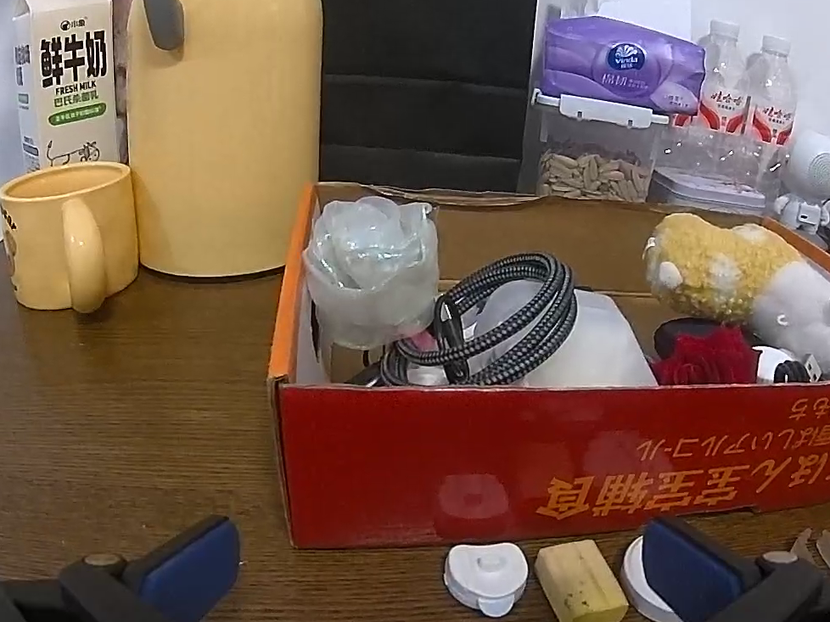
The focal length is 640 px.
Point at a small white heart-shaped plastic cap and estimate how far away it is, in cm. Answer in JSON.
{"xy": [483, 576], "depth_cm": 20.0}
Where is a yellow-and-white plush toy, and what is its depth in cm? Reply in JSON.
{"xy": [753, 282], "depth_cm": 31.6}
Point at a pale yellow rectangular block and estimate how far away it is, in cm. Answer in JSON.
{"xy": [580, 585], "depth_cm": 19.6}
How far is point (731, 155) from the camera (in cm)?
59.4
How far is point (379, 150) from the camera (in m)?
0.513
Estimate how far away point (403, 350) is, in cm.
26.1
